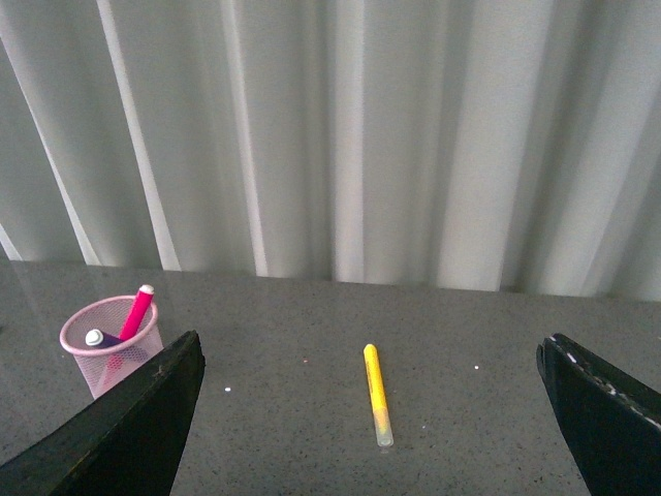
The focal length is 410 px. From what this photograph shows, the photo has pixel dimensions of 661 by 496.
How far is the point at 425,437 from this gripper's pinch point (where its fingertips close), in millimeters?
352

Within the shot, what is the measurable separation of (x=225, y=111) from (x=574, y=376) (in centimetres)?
58.3

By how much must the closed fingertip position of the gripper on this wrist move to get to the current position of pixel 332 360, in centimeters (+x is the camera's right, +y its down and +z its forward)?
(-0.6, 10.8, 40.2)

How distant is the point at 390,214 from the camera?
1.988 ft

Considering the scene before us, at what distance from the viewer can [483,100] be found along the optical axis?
0.51m

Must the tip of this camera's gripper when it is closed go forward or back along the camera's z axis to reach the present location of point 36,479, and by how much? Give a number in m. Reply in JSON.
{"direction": "back", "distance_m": 0.043}

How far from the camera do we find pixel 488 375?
47.3 cm

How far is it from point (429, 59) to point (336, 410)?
1.414 feet

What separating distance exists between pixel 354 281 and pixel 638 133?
42.2 cm

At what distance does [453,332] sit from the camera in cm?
54.6

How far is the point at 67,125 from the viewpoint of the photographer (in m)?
0.59

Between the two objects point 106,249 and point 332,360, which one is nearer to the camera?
point 332,360

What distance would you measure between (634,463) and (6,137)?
0.81m

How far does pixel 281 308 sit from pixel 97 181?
0.36 meters

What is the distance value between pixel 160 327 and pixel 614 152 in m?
0.64

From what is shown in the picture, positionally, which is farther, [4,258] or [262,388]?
[4,258]

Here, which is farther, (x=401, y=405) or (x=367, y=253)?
(x=367, y=253)

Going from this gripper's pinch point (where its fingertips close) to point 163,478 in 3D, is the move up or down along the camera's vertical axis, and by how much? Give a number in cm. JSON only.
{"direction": "down", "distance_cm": 2.4}

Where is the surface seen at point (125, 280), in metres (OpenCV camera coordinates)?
(-0.337, 0.045, 0.672)

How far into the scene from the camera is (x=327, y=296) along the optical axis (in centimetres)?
63.1

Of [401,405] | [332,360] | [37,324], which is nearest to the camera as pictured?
[401,405]

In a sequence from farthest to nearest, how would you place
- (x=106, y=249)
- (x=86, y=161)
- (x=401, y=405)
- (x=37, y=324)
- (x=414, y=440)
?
1. (x=106, y=249)
2. (x=86, y=161)
3. (x=37, y=324)
4. (x=401, y=405)
5. (x=414, y=440)

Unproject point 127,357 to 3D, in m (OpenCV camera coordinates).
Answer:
(-0.198, 0.101, 0.398)

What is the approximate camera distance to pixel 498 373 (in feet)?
1.56

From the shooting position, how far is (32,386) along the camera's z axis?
471 mm

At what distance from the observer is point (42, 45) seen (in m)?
0.54

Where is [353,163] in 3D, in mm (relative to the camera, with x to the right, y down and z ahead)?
(31, -122, 561)
